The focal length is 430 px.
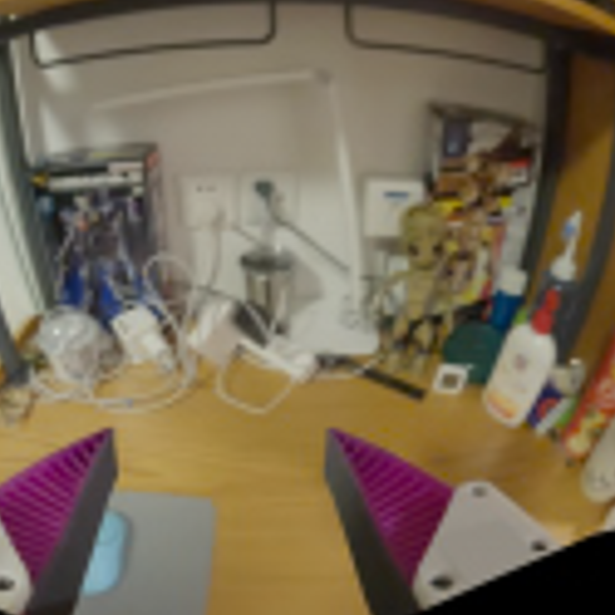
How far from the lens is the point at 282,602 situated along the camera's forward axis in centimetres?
35.7

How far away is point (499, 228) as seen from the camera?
0.647m

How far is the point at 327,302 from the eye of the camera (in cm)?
76.1

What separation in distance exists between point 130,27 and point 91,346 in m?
0.476

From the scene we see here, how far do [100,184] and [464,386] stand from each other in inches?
24.28

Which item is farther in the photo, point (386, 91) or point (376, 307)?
point (376, 307)

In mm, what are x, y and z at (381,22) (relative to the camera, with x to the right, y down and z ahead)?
(128, -396, 512)

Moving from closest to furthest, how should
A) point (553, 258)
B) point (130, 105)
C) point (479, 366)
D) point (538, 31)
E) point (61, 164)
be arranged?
point (538, 31)
point (61, 164)
point (130, 105)
point (479, 366)
point (553, 258)

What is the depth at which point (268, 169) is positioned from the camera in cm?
63.3

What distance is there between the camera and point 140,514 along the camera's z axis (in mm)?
424

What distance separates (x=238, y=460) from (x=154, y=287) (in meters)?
0.306

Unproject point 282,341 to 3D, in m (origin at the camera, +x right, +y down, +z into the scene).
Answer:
(-0.035, 0.051, 0.637)

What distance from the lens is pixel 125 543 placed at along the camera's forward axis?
389mm

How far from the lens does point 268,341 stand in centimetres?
62.9

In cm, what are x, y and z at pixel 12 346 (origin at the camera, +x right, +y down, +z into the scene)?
(-42.6, 6.8, 52.4)

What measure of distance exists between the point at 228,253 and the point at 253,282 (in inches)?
3.96

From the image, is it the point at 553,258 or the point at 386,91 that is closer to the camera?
the point at 386,91

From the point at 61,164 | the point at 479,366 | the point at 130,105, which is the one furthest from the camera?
the point at 479,366

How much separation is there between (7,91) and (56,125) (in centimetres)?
10.4

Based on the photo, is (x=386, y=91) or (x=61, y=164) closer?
(x=61, y=164)

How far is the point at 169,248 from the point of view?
688 mm

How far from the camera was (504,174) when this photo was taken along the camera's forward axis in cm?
59.3

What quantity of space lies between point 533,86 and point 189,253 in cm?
67.0
